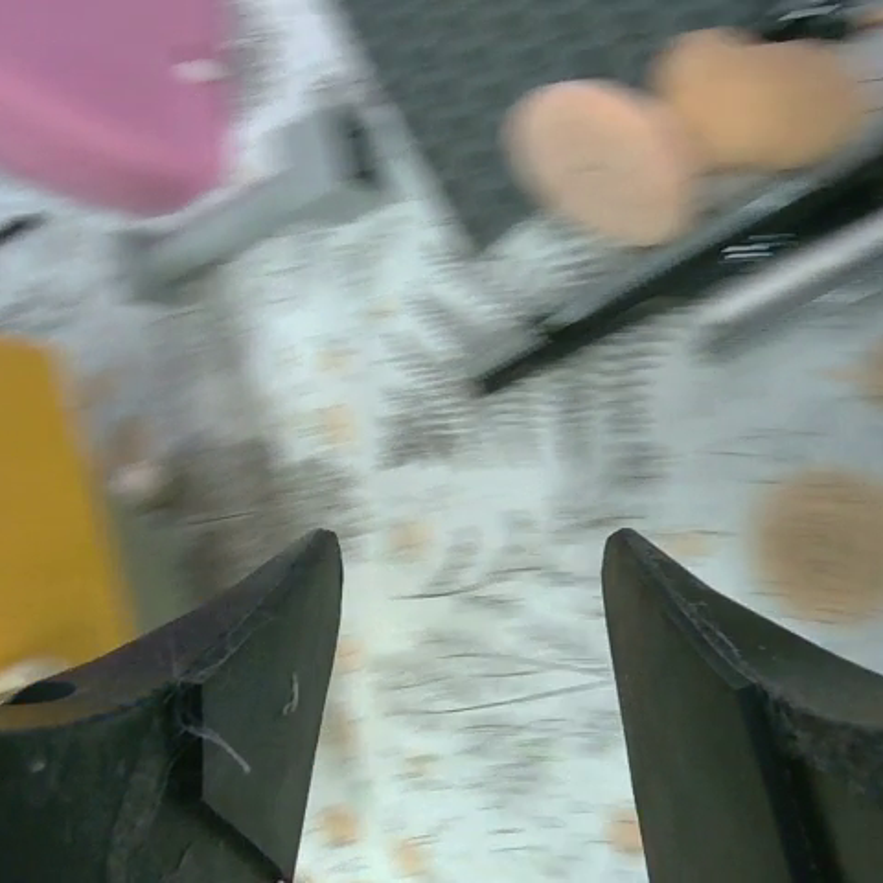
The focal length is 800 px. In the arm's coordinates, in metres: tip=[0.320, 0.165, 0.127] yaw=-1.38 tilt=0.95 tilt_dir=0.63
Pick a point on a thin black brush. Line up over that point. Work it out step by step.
Thin black brush: pixel (736, 230)
Going straight down, the gripper lands at: (672, 491)
Offset right in the image ≈ 0.021 m
Offset up in the image ≈ 0.079 m
Image right, in the arm's axes = (cos(yaw), sin(yaw)) = (cos(-1.38), sin(-1.38)) = (0.190, -0.982)
Image up, in the arm's axes = (-sin(yaw), cos(yaw)) = (0.982, 0.190)
Move = offset right × image right + offset up × image up = 0.021 × (0.190, -0.982) + 0.079 × (0.982, 0.190) = (0.082, -0.006) m
New position = tip + move = (0.320, 0.165) + (0.082, -0.006) = (0.402, 0.159) m
Distance to move = √(0.082² + (-0.006)²) = 0.082 m
Lined up before the move (within 0.02 m)? 0.082 ≥ 0.02, so no
